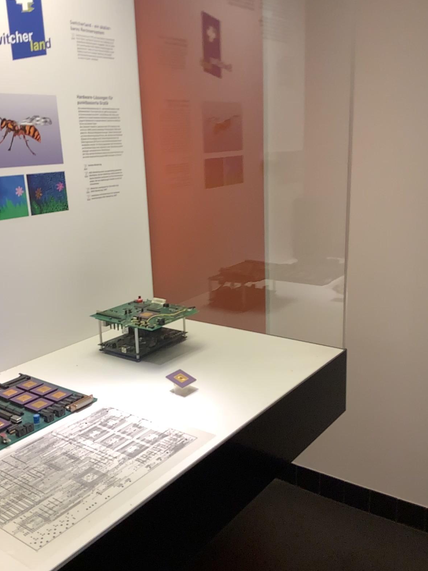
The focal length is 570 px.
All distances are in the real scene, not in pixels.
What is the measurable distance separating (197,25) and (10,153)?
2.60ft

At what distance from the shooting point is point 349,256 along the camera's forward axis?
1975 millimetres

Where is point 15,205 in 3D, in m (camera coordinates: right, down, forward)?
(-0.41, -0.17, 1.19)

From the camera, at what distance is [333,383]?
128 cm

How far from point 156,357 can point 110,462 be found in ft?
1.44

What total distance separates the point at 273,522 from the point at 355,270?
0.95 metres

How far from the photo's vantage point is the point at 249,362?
123cm

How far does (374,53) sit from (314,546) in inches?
63.8

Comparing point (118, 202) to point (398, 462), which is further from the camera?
point (398, 462)

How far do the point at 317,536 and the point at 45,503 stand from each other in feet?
4.89

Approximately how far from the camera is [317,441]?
221 centimetres

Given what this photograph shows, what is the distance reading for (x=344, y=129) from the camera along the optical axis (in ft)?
3.80

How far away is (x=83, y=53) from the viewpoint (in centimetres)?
129

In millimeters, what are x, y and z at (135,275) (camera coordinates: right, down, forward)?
(-216, -27, 1568)

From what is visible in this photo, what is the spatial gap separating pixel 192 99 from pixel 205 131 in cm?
11

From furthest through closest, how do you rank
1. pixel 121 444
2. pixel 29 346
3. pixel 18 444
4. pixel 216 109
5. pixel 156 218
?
1. pixel 216 109
2. pixel 156 218
3. pixel 29 346
4. pixel 121 444
5. pixel 18 444

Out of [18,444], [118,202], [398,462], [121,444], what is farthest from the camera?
[398,462]

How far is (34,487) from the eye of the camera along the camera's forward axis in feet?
2.66

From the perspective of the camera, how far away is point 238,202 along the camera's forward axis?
1.98 meters

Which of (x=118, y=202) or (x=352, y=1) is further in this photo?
(x=118, y=202)

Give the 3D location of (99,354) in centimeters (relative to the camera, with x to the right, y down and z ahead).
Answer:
(-27, 16, 133)

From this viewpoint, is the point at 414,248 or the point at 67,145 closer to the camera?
the point at 67,145

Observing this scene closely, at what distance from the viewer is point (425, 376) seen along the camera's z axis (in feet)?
6.26
